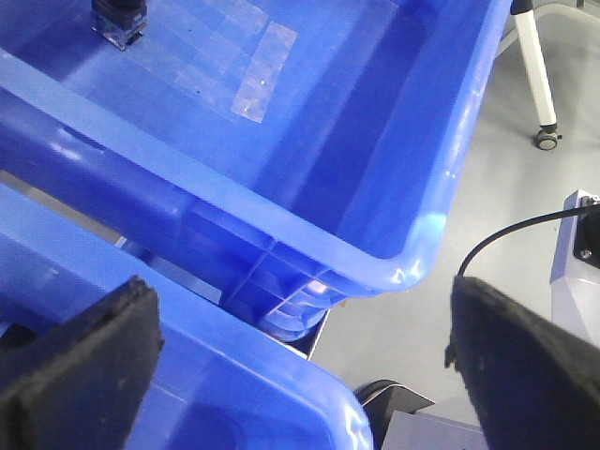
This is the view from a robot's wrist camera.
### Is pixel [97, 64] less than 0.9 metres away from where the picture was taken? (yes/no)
Yes

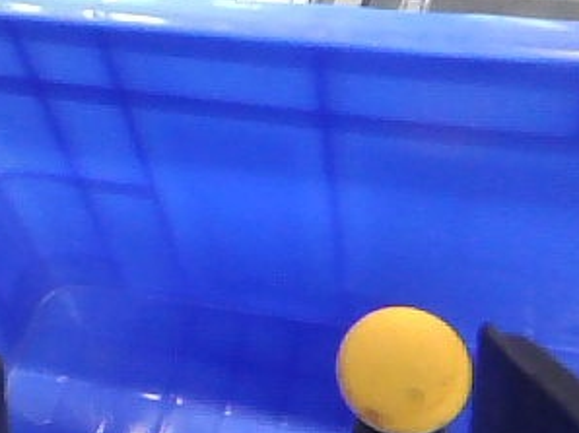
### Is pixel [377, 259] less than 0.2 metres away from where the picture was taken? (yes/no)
No

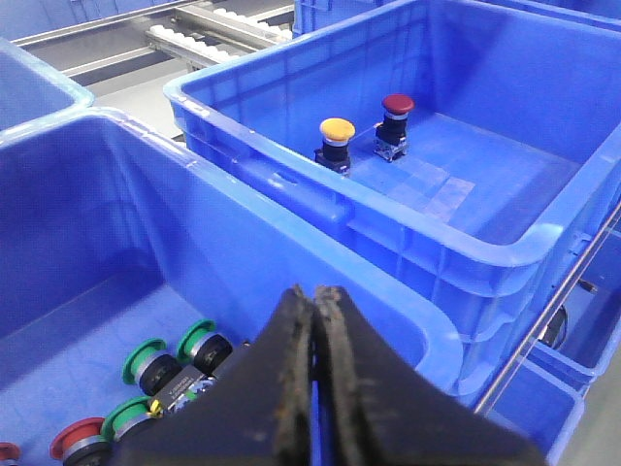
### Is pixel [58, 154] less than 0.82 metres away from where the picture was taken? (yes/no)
Yes

